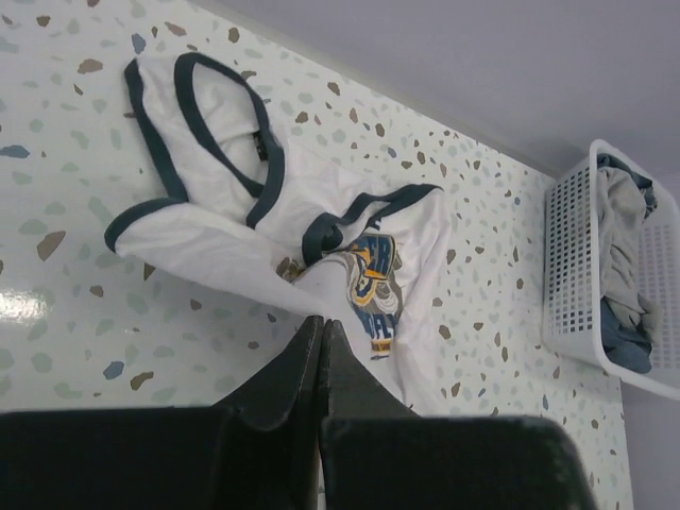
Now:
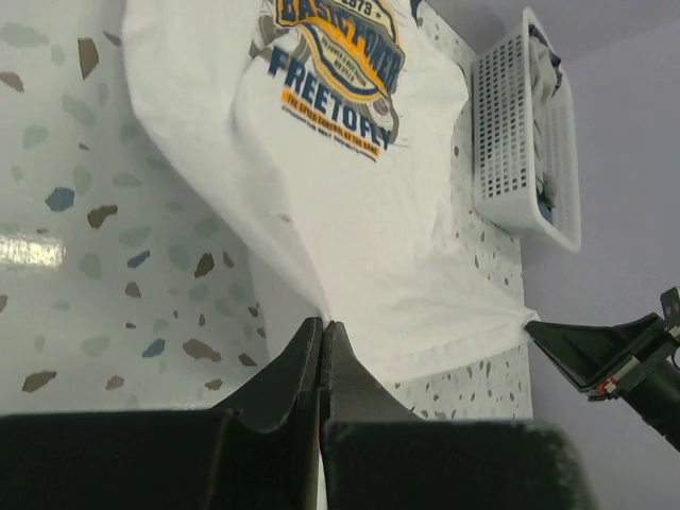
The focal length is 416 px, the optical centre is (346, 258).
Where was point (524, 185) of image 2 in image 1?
[589, 328]
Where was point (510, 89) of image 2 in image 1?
[579, 222]
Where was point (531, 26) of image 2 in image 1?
[603, 156]
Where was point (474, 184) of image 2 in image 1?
[544, 316]
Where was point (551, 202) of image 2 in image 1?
[650, 336]
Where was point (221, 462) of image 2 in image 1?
on the gripper
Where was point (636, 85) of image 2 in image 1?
out of view
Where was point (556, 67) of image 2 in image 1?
[646, 189]
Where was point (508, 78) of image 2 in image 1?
[577, 209]
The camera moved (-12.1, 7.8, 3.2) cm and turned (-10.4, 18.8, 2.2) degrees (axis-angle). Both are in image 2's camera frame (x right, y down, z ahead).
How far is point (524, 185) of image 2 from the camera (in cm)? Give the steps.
Same point in image 1: (589, 328)
Lens distortion: small
With the camera's turn undone = (589, 328) rotated by (10.4, -18.8, -2.2) degrees = (430, 242)
Shift in x = 430 - 524 = -94 px
Pixels from centre = 430 - 346 = 84 px
Depth = (focal length * move right - pixels from centre * move ahead) / shift = (416 * (-12.1) - 84 * 3.2) / (-94) = (-5033.6 - 268.8) / (-94) = -5302.4 / (-94) = 56.4 cm
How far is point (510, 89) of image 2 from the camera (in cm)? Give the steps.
Same point in image 1: (579, 222)
Lens distortion: small
With the camera's turn undone = (579, 222) rotated by (10.4, -18.8, -2.2) degrees = (424, 146)
Shift in x = 424 - 510 = -86 px
Pixels from centre = 424 - 346 = 78 px
Depth = (focal length * move right - pixels from centre * move ahead) / shift = (416 * (-12.1) - 78 * 3.2) / (-86) = (-5033.6 - 249.6) / (-86) = -5283.2 / (-86) = 61.4 cm
